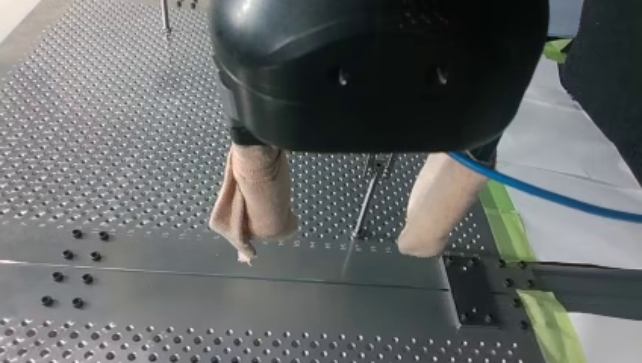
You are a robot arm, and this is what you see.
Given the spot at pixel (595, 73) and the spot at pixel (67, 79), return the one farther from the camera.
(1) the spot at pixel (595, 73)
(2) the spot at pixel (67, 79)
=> 1
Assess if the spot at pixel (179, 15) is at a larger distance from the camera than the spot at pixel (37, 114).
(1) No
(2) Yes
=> 2
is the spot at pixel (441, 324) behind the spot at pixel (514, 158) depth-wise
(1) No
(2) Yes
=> 1
